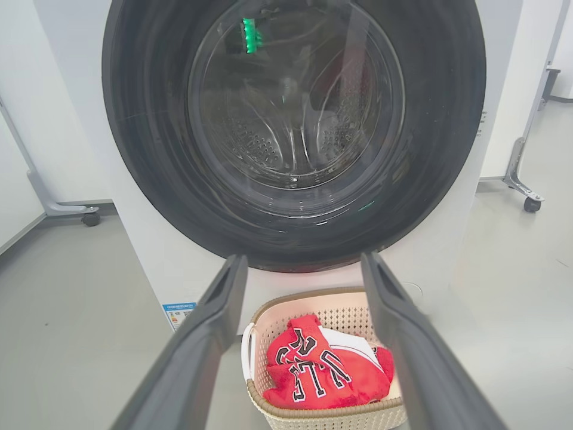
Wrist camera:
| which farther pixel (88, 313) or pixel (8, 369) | pixel (88, 313) |
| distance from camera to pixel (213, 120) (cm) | 40.8 |
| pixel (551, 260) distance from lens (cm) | 74.7 |
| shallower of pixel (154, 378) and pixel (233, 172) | pixel (154, 378) |
